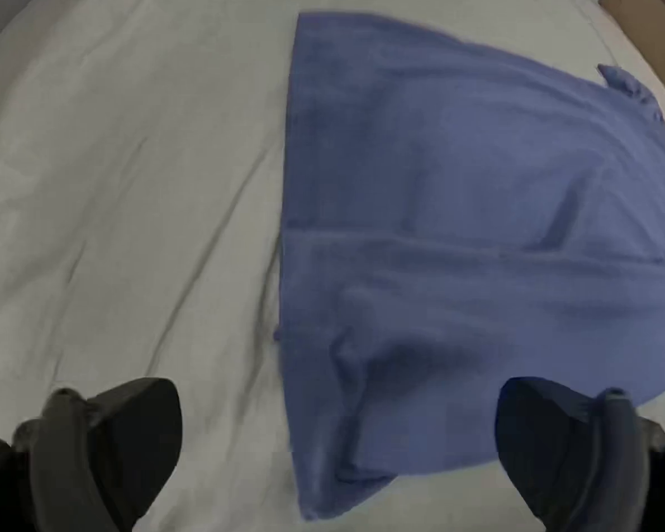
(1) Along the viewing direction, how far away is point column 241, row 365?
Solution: 0.148 meters
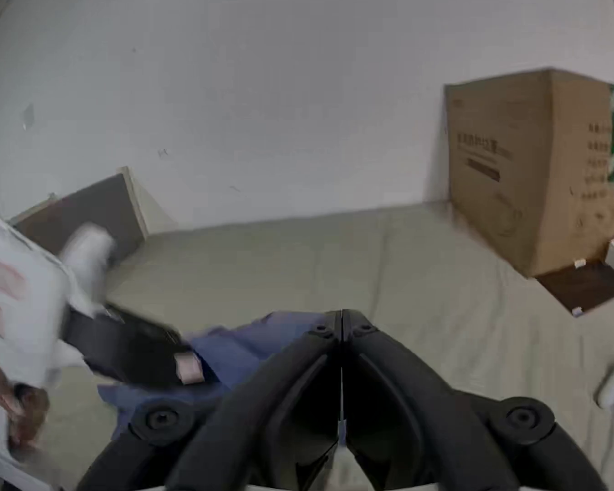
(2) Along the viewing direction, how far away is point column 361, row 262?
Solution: 0.698 meters
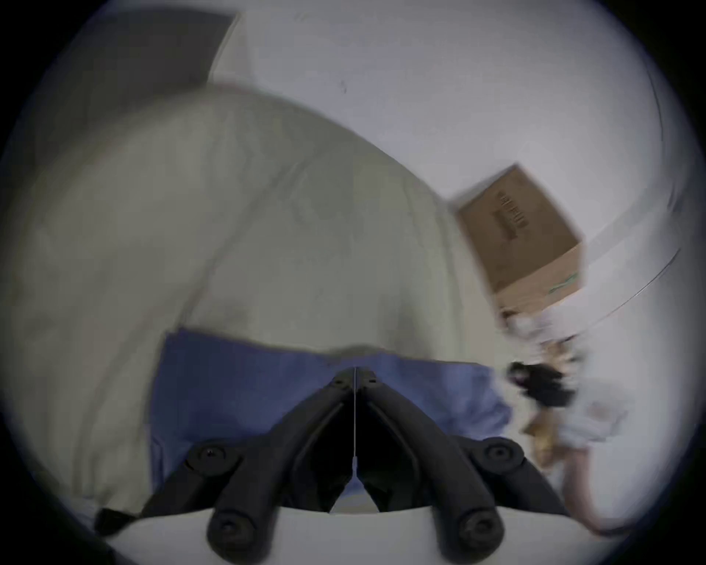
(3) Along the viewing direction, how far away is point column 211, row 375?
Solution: 0.140 meters
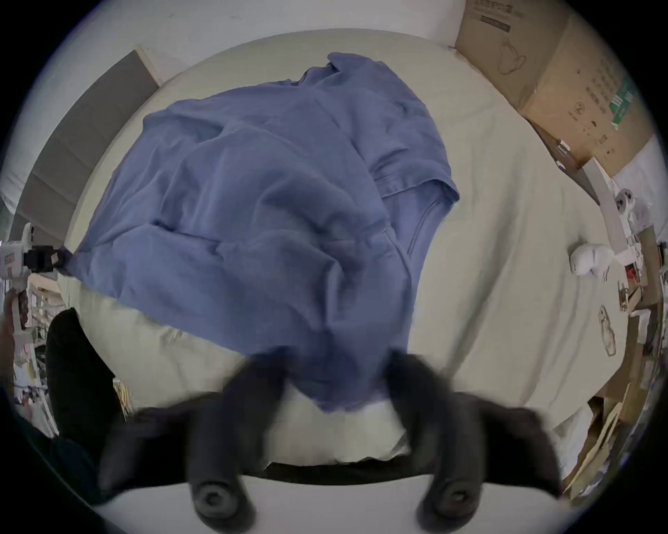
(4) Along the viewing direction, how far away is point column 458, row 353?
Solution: 0.123 meters
